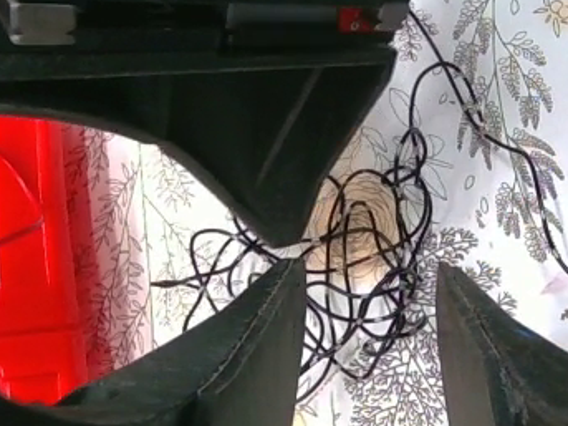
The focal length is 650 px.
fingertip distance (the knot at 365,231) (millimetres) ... 98
